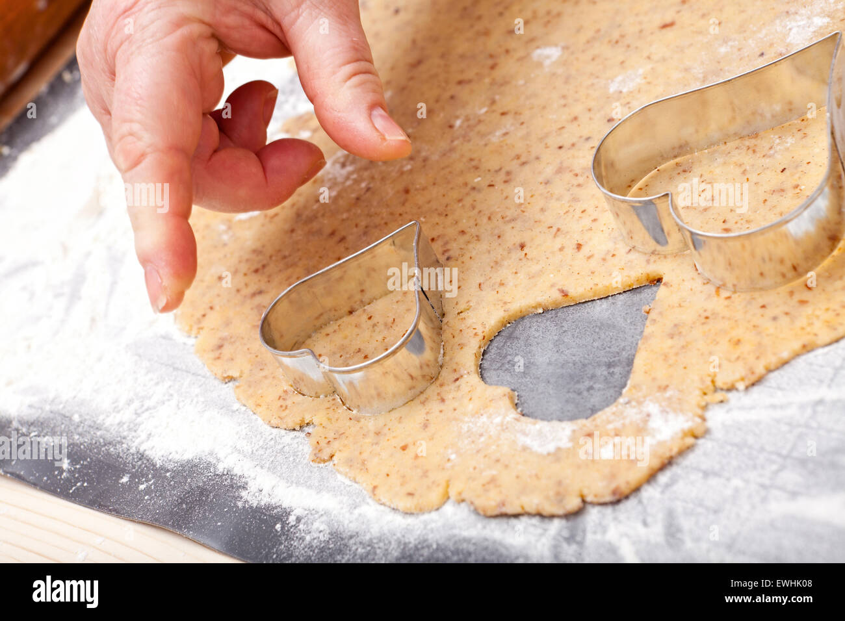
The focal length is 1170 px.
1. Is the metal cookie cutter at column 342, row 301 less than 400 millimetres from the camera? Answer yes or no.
yes
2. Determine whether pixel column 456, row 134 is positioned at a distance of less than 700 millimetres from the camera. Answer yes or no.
yes
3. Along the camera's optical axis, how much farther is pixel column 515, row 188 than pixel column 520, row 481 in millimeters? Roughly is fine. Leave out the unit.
54
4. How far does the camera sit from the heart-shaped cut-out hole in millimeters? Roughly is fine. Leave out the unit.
293
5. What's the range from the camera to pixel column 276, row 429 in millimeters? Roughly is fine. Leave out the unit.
314
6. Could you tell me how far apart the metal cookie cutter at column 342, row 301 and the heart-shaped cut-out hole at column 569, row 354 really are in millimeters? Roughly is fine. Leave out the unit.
68
